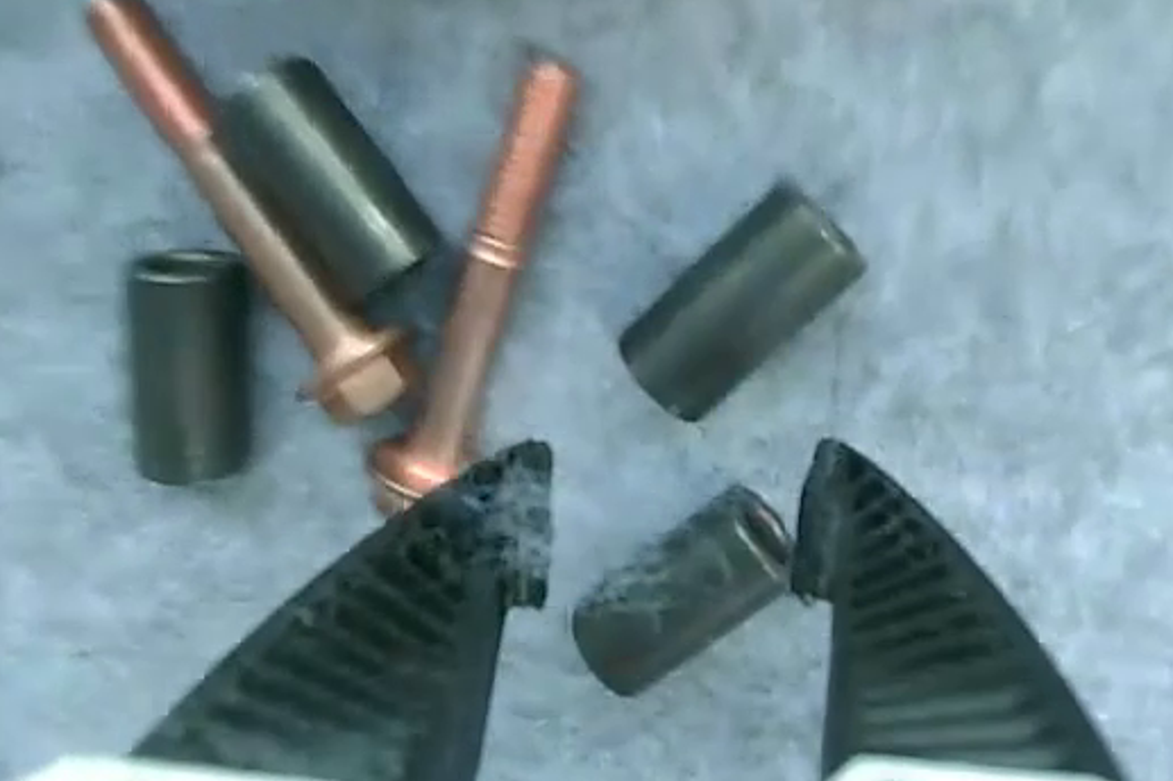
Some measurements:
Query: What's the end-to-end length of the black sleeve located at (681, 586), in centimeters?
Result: About 3.7 cm, I think.
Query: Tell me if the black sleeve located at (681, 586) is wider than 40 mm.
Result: No.
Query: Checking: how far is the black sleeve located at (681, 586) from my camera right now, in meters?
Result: Roughly 0.153 m.
